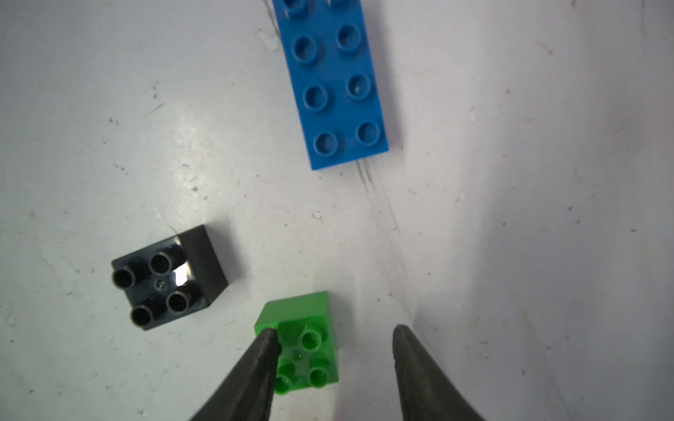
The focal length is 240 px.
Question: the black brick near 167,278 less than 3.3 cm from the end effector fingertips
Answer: no

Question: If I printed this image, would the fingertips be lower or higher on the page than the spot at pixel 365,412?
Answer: The fingertips are higher in the image.

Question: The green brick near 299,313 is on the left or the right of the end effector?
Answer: My answer: left.

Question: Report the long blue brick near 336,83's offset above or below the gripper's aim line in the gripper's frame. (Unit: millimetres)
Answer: You'd move 86 mm up.

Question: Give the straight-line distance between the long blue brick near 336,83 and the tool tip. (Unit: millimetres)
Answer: The gap is 94 mm.

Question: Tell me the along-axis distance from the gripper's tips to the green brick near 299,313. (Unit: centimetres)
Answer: It's 1.0 cm.

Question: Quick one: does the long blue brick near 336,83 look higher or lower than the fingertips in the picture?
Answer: The long blue brick near 336,83 is higher in the picture.

